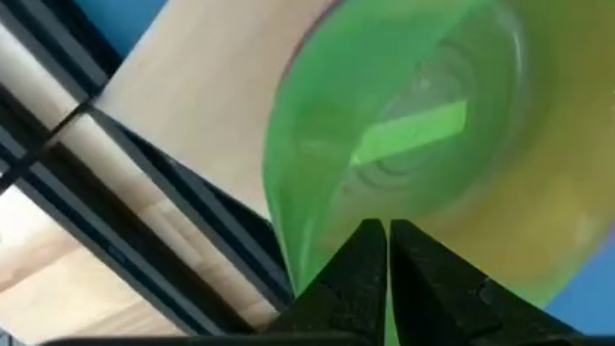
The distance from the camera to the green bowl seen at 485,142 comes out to 7 in.
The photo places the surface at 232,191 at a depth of 7 in.
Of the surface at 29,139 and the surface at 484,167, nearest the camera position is the surface at 484,167.
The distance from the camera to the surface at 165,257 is 10 in.
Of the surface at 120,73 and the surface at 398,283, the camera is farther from the surface at 120,73.
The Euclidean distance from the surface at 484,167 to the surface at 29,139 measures 8 in.
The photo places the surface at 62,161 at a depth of 9 in.
